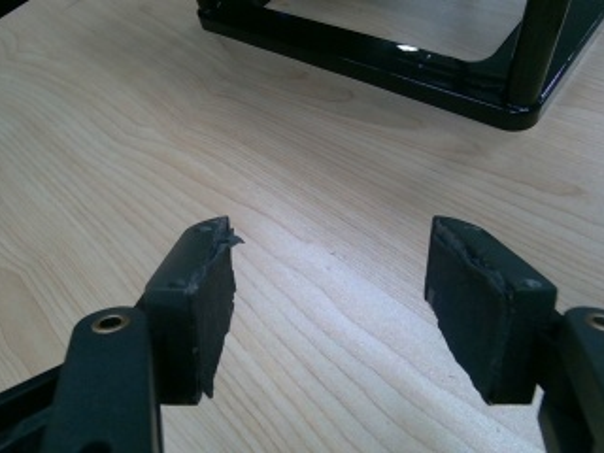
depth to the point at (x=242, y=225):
8.7 inches
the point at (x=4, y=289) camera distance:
9.1 inches
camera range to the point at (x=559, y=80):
8.5 inches
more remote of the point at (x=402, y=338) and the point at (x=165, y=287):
the point at (x=402, y=338)
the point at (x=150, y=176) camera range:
10.1 inches
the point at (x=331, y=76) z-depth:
10.7 inches
